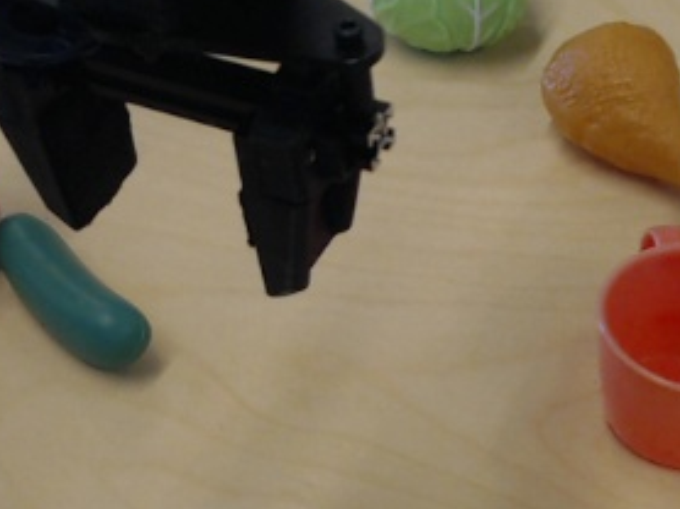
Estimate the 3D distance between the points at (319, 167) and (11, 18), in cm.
7.3
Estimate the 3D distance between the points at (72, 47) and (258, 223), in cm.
5.4
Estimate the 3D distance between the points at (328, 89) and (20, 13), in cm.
7.0
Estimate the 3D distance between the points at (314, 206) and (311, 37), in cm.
3.6
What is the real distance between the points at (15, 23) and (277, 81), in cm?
6.2
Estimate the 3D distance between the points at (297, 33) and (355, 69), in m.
0.014
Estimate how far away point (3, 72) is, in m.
0.306
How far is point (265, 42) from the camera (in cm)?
27.3
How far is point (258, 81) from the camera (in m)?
0.294
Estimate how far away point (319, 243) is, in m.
0.324
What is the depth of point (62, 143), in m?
0.325
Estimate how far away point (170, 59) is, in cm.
30.1
